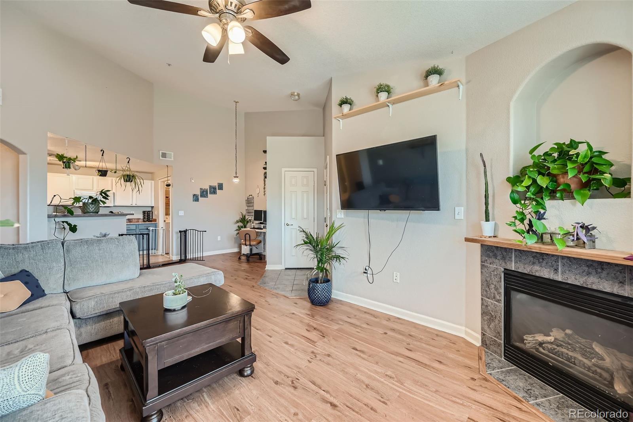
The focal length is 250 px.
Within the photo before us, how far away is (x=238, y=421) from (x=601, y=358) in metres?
2.23

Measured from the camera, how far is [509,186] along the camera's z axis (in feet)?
6.93

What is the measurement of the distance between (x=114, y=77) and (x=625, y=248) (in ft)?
20.6

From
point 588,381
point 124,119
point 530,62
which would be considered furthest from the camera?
point 124,119

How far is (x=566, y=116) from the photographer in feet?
6.39

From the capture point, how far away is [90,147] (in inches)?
196

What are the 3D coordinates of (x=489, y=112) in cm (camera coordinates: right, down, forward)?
(153, -87, 224)

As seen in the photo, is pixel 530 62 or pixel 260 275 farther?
pixel 260 275

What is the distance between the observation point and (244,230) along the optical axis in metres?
5.75

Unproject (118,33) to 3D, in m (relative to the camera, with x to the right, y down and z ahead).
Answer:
(-2.43, -2.18, 3.10)

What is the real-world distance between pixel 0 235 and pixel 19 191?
0.60 metres

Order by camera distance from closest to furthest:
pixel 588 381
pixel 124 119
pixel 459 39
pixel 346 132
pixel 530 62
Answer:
pixel 588 381 < pixel 530 62 < pixel 459 39 < pixel 346 132 < pixel 124 119

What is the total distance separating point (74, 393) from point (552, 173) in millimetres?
2762

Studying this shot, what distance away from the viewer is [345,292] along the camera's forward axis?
130 inches

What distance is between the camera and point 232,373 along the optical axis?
5.94 ft

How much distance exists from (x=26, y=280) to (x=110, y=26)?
114 inches

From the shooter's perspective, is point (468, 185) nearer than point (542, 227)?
No

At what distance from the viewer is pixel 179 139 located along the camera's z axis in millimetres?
5656

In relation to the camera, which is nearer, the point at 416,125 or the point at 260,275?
the point at 416,125

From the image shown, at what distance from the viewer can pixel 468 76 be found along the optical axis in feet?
8.00

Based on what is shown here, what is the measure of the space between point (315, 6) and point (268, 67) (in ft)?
4.65

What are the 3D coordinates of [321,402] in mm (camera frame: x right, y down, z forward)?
(28, 1200, 1583)

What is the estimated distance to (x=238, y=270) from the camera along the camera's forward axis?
16.0 feet
